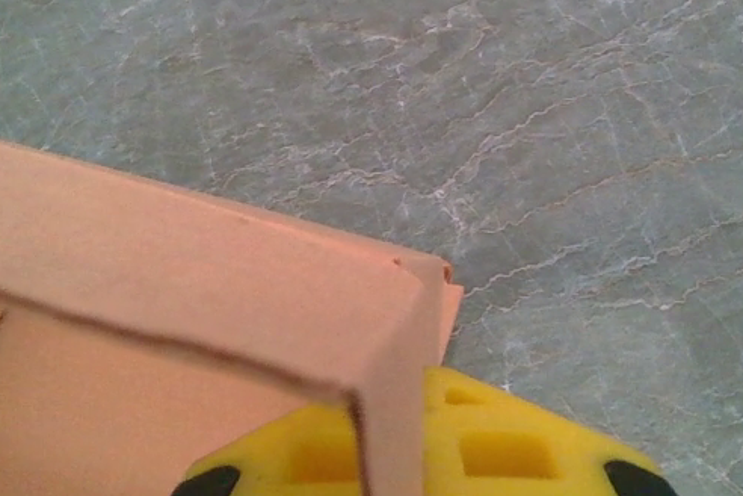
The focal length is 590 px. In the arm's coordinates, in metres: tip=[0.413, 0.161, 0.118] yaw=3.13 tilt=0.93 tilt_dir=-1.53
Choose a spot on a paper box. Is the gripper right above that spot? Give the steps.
Paper box: pixel (135, 371)
Where the gripper would land: (439, 434)
Offset right in the image ≈ -0.097 m
Offset up in the image ≈ 0.019 m
Image right, in the arm's axes = (cos(yaw), sin(yaw)) = (cos(3.13), sin(3.13)) = (-1.000, 0.012)
Image up, in the arm's axes = (-sin(yaw), cos(yaw)) = (-0.012, -1.000)
Move = offset right · image right + offset up · image up = -0.097 · (-1.000, 0.012) + 0.019 · (-0.012, -1.000) = (0.097, -0.020) m
New position = tip + move = (0.413, 0.161) + (0.097, -0.020) = (0.510, 0.141) m
Distance to move = √(0.097² + (-0.020)²) = 0.099 m
Lined up (within 0.02 m)? 0.099 ≥ 0.02, so no
